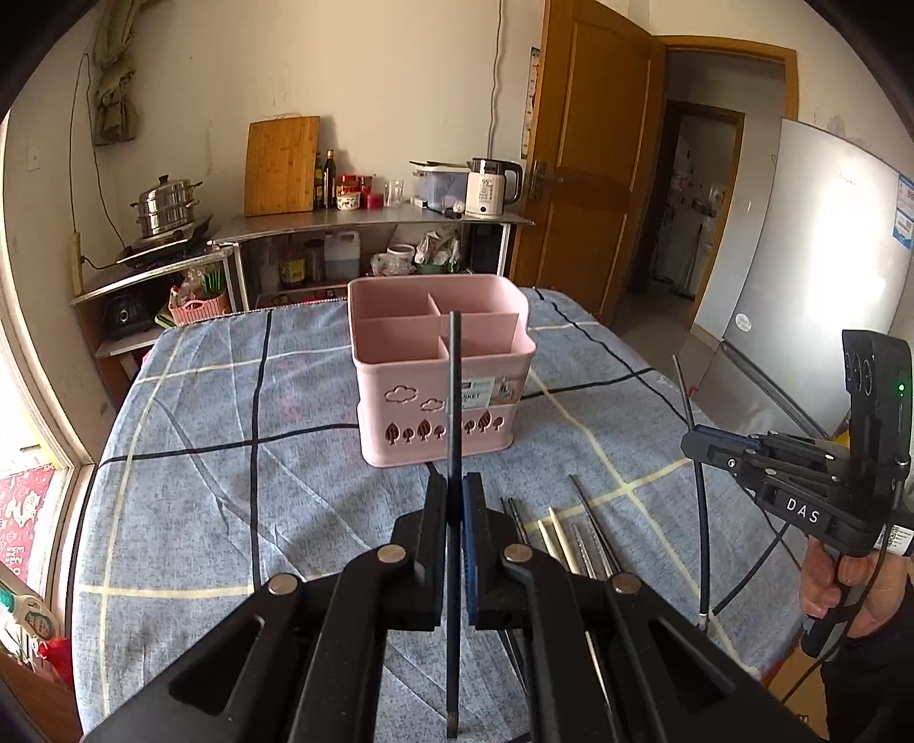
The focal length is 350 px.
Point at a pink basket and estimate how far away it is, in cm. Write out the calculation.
Position in the image: (392, 388)
Endpoints: (357, 374), (532, 358)
Apparent span = sqrt((532 - 357)^2 + (374 - 358)^2) = 176 px
True span: about 13.7 cm
Distance from the camera = focal length * true span / apparent span = 350 * 13.7 / 176 = 27.2 cm
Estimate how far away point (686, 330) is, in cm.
248.3
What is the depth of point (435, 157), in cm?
135.3
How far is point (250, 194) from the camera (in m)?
1.111
